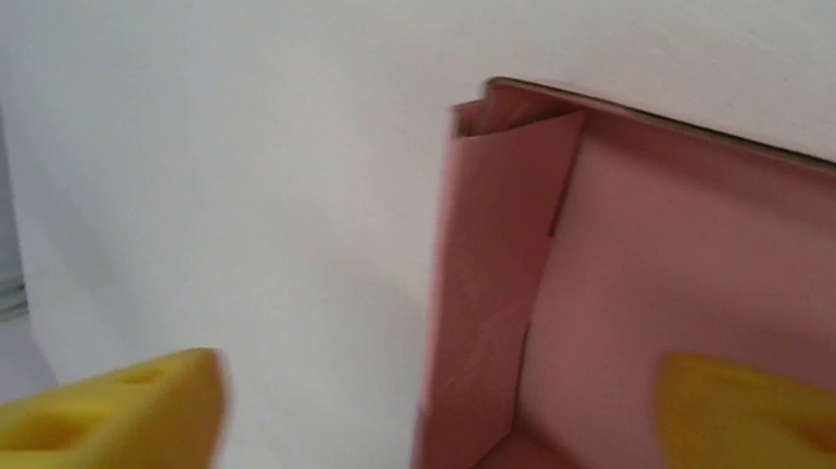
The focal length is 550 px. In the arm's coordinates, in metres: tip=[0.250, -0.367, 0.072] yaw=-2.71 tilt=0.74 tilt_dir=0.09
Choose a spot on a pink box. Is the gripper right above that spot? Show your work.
Pink box: pixel (613, 235)
Going straight down, the gripper lands at: (594, 280)
Offset right in the picture ≈ 0.005 m
Offset up in the picture ≈ 0.012 m
Picture right, in the arm's axes = (cos(yaw), sin(yaw)) = (cos(-2.71), sin(-2.71)) = (-0.908, -0.418)
Picture up, in the arm's axes = (-sin(yaw), cos(yaw)) = (0.418, -0.908)
Move = offset right × picture right + offset up × picture up = 0.005 × (-0.908, -0.418) + 0.012 × (0.418, -0.908) = (0.000, -0.013) m
Goal = tip + move = (0.250, -0.367) + (0.000, -0.013) = (0.250, -0.380) m
Distance to move = √(0.000² + (-0.013)²) = 0.013 m
Lined up (within 0.02 m)? 0.013 < 0.02, so yes
